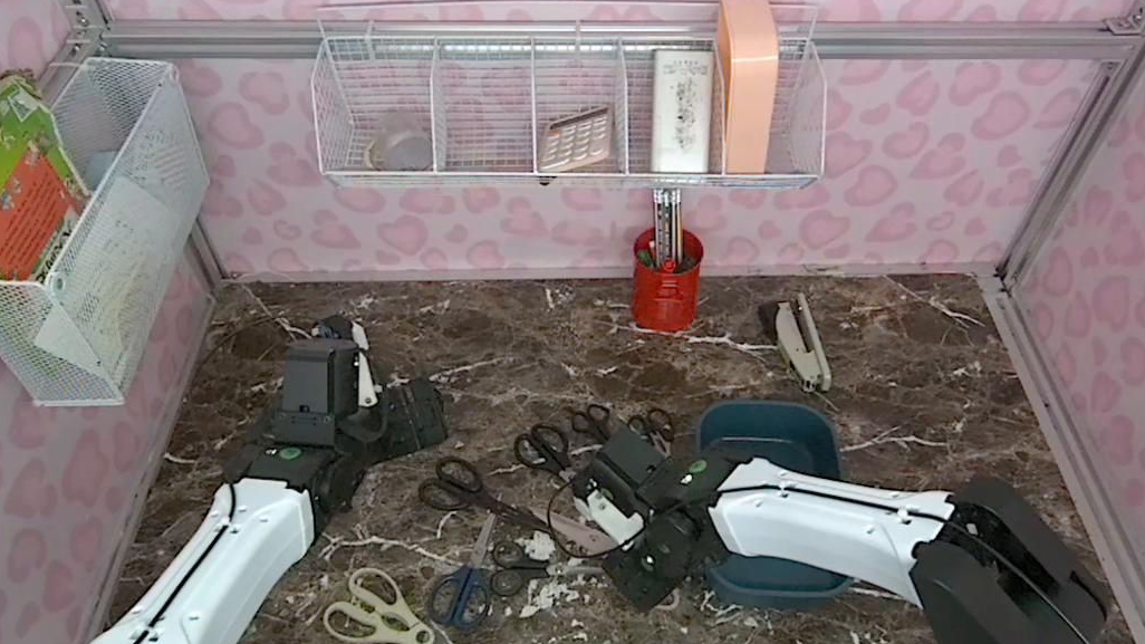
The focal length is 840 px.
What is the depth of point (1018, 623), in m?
0.486
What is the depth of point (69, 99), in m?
0.874
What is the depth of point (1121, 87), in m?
1.005
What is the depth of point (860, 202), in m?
1.183
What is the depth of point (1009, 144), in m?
1.113
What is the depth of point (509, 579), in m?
0.931
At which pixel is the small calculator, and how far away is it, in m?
(585, 140), 0.952 m
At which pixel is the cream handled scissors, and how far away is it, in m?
(378, 615), 0.902 m
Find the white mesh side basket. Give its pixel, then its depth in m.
(84, 333), 0.742 m
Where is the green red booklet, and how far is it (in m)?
(1, 199), 0.732 m
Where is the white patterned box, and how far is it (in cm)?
(682, 80), 94.0 cm
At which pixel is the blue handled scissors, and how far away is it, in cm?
(462, 599), 91.1 cm
